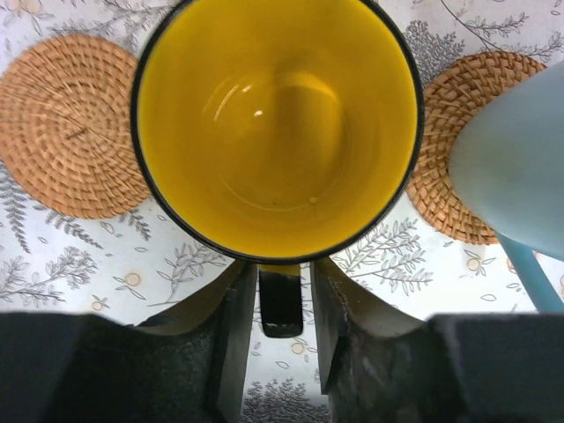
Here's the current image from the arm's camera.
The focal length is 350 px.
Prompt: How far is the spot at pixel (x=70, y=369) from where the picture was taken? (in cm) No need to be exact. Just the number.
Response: 3

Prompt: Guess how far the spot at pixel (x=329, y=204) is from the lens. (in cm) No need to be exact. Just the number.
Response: 15

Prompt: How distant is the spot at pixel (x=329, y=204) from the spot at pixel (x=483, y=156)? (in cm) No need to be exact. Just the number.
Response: 7

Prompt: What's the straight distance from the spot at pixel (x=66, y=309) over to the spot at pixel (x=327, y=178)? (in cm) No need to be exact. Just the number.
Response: 17

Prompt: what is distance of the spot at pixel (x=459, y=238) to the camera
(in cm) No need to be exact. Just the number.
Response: 20

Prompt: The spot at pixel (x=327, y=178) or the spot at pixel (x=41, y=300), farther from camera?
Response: spot at pixel (x=41, y=300)

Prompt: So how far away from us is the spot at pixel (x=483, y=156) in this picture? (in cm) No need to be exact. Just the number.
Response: 14

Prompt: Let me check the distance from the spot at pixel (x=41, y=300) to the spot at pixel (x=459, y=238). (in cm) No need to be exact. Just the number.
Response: 25

